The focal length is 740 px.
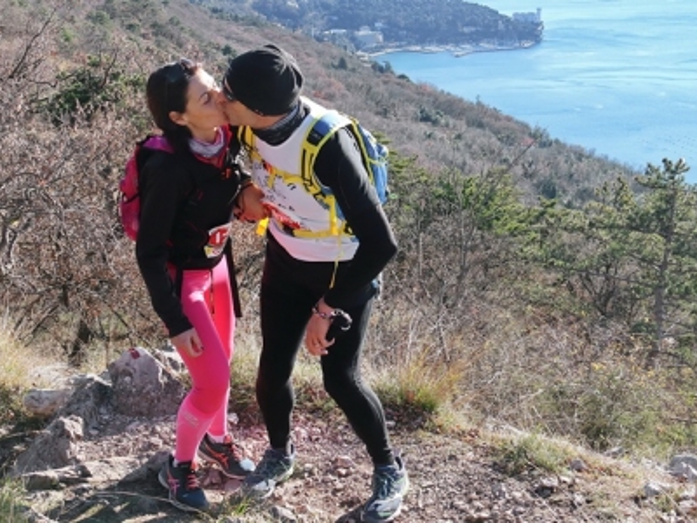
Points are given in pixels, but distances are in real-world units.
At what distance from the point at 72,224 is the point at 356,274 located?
581cm

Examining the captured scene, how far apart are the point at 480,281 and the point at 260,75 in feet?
49.3

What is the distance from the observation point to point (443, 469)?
2.96 meters

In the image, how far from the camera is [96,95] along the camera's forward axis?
41.8 feet

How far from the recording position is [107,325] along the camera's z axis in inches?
302

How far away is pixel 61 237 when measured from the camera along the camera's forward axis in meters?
7.21

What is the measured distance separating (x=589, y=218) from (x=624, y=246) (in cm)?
263

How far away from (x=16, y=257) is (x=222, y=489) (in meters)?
5.54

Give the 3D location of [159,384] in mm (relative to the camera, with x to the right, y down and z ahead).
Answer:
(-830, 539, 3227)

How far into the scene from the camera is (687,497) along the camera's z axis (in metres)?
2.74

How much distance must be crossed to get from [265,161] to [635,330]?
60.7 ft

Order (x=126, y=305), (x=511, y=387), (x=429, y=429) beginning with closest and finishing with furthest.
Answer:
(x=429, y=429), (x=511, y=387), (x=126, y=305)

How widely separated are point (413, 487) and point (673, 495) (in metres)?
0.96

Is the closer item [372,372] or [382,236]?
[382,236]

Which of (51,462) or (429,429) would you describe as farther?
(429,429)

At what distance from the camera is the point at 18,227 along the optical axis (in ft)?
21.5

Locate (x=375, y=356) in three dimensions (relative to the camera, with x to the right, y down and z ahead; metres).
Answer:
(0.15, 0.54, 4.17)

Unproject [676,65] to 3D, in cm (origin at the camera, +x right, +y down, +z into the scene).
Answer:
(2996, -1788, 6754)

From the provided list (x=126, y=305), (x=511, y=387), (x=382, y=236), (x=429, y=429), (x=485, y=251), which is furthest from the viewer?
(x=485, y=251)

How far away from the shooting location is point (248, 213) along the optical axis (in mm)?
2267

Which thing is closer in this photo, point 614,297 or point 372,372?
point 372,372

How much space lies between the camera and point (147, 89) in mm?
2007

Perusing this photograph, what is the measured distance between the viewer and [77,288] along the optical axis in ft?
23.9
